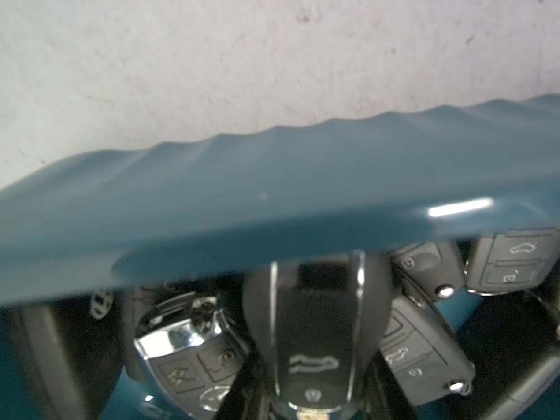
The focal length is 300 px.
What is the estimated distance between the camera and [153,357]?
0.315 feet

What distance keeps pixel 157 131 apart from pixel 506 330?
140mm

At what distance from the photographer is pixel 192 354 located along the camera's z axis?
9.6cm

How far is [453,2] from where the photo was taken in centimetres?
6.9

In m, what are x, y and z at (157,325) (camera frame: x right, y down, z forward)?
(-0.035, 0.031, 0.093)

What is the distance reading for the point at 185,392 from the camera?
0.102m

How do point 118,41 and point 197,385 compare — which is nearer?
point 118,41

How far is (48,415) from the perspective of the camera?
9.5 centimetres

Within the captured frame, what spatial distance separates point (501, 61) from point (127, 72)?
0.102 metres

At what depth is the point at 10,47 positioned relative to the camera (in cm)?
7.6

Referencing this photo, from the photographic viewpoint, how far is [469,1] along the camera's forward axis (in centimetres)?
6.9

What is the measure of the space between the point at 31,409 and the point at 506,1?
0.177 metres

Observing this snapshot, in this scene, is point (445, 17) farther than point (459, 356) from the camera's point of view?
No

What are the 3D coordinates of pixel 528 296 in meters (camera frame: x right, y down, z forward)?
(0.093, 0.030, 0.105)

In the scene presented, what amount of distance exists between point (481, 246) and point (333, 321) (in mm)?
53

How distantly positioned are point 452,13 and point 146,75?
0.081 metres

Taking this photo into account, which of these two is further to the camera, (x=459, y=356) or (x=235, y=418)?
(x=459, y=356)

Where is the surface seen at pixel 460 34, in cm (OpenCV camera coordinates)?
(4.8, -4.4, 7.2)

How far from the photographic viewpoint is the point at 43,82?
0.080m

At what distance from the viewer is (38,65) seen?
7.8 centimetres
